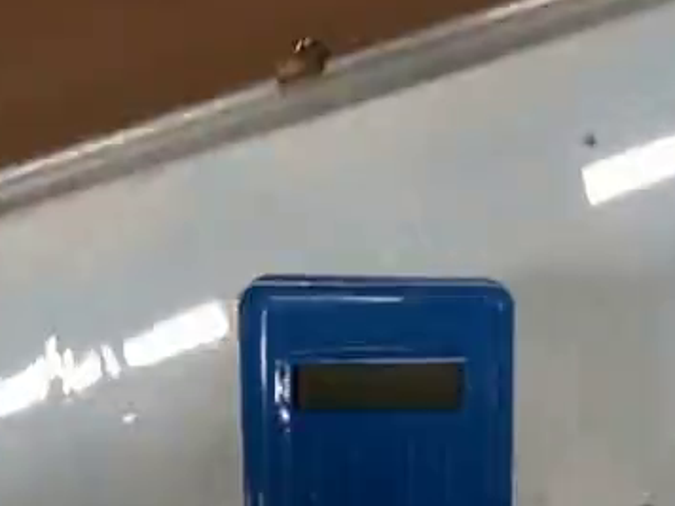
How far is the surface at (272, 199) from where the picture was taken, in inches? 9.6 inches or so.
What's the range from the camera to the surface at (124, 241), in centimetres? 25.4 centimetres.
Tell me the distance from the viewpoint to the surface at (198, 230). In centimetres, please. Maybe 24.9 centimetres.
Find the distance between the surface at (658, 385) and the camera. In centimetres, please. Roughly 21.3 centimetres.
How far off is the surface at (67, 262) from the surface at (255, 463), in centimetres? About 15.2 centimetres apart.
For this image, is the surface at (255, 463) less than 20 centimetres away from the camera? Yes
